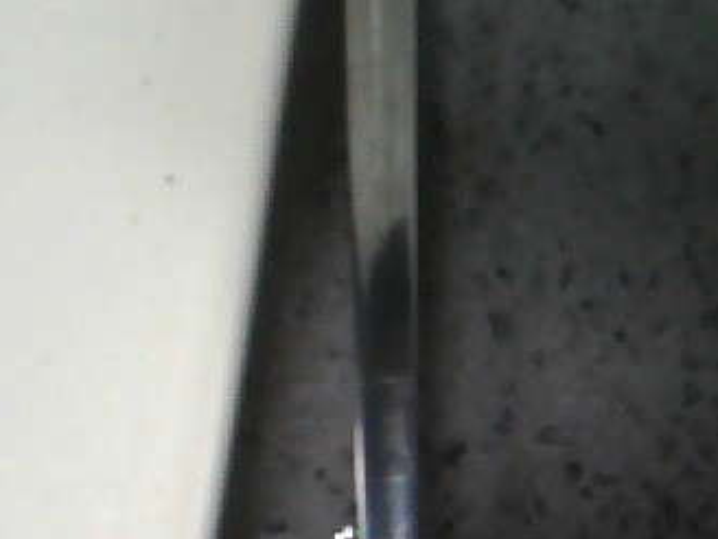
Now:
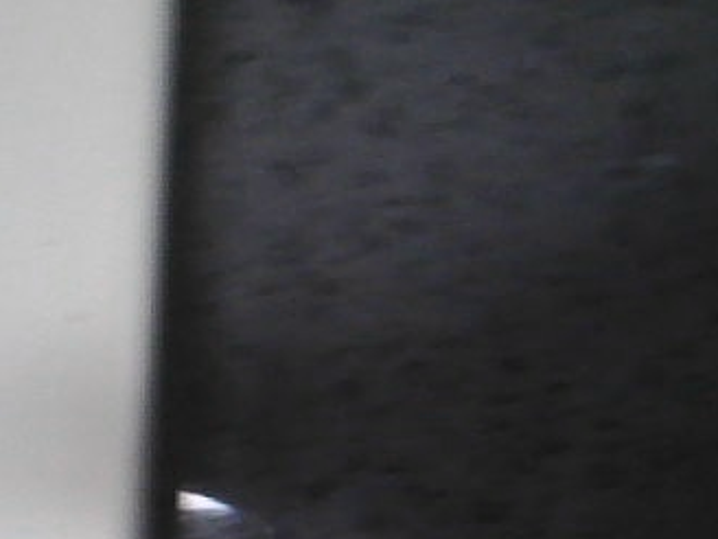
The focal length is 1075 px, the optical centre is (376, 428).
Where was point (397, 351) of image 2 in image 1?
[575, 279]
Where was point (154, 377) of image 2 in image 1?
[261, 272]
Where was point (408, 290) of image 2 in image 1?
[601, 202]
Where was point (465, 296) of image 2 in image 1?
[673, 219]
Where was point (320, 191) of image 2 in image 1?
[509, 64]
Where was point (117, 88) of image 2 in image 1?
out of view
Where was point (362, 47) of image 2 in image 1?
out of view
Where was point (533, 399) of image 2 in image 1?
out of view
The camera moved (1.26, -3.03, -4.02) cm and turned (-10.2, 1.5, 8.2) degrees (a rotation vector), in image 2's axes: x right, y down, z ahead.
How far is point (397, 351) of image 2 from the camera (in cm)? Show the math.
Match in image 1: (575, 279)
Lens distortion: small
With the camera's turn undone = (575, 279) rotated by (10.2, -1.5, -8.2) degrees = (516, 52)
Shift in y = 52 - 351 = -299 px
Pixels from centre = 52 - 428 = -376 px
Depth = (focal length * move down - pixels from centre * move ahead) / shift = (1075 * (-3.03) - (-376) * (-4.02)) / (-299) = (-3257.25 - 1511.52) / (-299) = -4768.77 / (-299) = 15.9 cm
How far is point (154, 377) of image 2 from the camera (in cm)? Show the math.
Match in image 1: (261, 272)
Lens distortion: small
With the camera's turn undone = (261, 272) rotated by (10.2, -1.5, -8.2) degrees = (191, 90)
Shift in y = 90 - 377 = -287 px
Pixels from centre = 90 - 428 = -338 px
Depth = (focal length * move down - pixels from centre * move ahead) / shift = (1075 * (-3.03) - (-338) * (-4.02)) / (-287) = (-3257.25 - 1358.76) / (-287) = -4616.01 / (-287) = 16.1 cm
